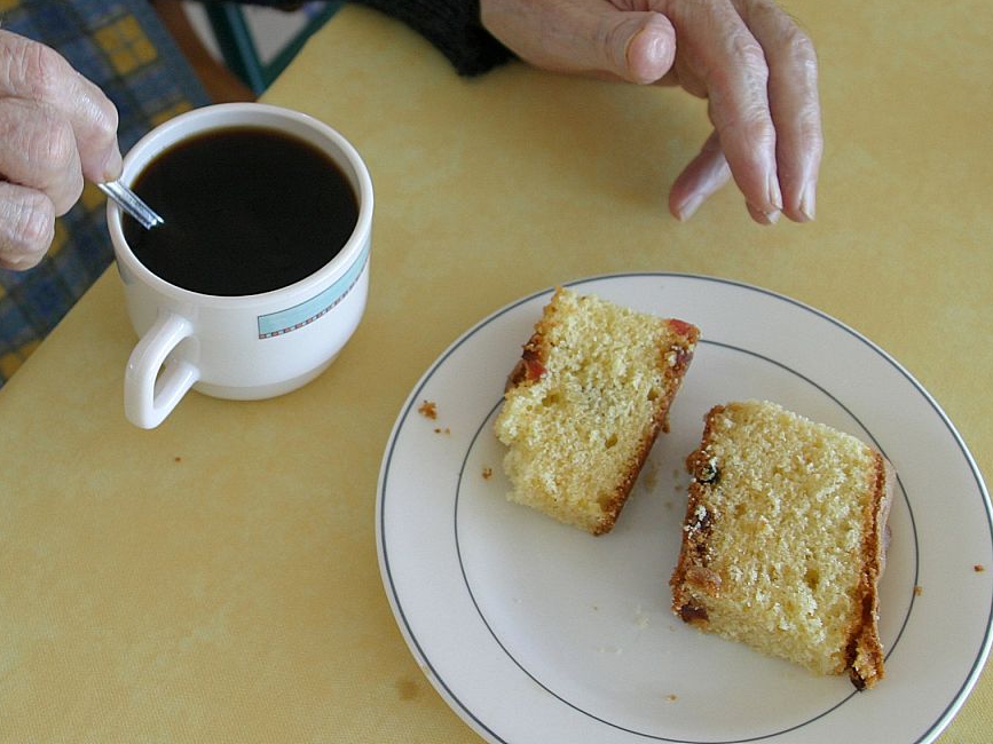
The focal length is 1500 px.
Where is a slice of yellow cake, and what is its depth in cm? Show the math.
Location: (786, 538)
Edge pixels: (747, 401), (824, 673)
Size in the image = √((824 − 747)² + (673 − 401)²) = 283 px
True size ≈ 8.3 cm
Distance = focal length × true size / size in the image = 1500 × 8.3 / 283 = 44.0 cm
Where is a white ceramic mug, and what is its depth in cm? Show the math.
Location: (239, 323)
Edge pixels: (152, 427), (317, 123)
Size in the image = √((317 − 152)² + (427 − 123)²) = 346 px
True size ≈ 10.5 cm
Distance = focal length × true size / size in the image = 1500 × 10.5 / 346 = 45.5 cm
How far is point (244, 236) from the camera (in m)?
0.459
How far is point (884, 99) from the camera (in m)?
0.549
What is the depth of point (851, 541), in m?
0.434
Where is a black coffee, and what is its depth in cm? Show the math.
Location: (243, 212)
Edge pixels: (121, 226), (355, 200)
Size in the image = √((355 − 121)² + (226 − 200)²) = 235 px
True size ≈ 7.3 cm
Distance = focal length × true size / size in the image = 1500 × 7.3 / 235 = 46.6 cm
